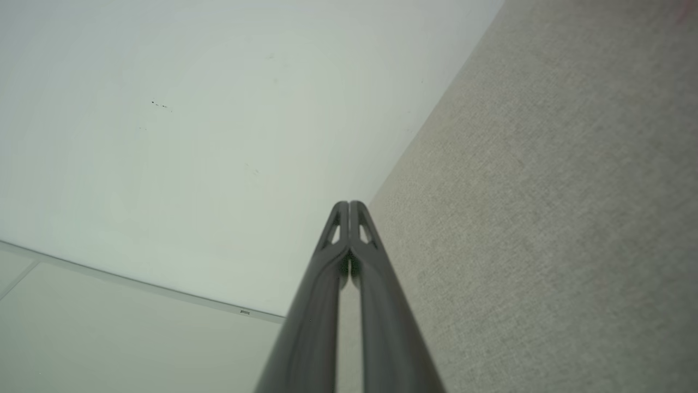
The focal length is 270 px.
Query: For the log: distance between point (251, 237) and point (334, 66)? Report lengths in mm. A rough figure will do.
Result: About 588 millimeters.
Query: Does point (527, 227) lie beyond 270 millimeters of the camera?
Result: Nope.
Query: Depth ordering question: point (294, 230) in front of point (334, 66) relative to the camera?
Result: Nope.
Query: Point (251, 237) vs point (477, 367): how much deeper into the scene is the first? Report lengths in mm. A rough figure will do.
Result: About 692 millimeters.
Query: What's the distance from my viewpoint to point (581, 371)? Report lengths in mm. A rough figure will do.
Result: About 122 millimeters.
